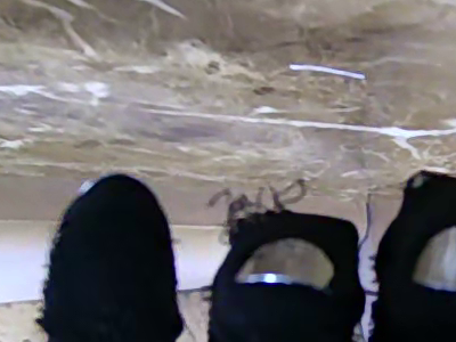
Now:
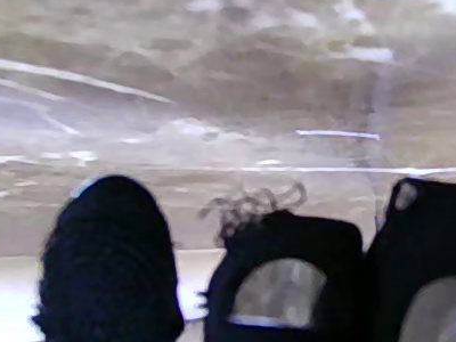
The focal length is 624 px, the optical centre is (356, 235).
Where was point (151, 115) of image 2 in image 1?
[161, 34]
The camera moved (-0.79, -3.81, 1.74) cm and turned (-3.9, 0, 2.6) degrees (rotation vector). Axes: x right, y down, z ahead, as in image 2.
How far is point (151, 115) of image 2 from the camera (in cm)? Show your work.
Match in image 1: (161, 34)
Lens distortion: small
Corrected for the turn = (161, 34) rotated by (3.9, 0, -2.6) degrees = (146, -5)
Disparity in y = -5 − 115 = -120 px
Pixels from centre = -5 − 235 = -240 px
Depth = (focal length × move down − pixels from centre × move ahead) ÷ disparity = (624 × (-3.81) − (-240) × 1.74) ÷ (-120) = (-2377.44 − (-417.6)) ÷ (-120) = -1959.84 ÷ (-120) = 16.3 cm
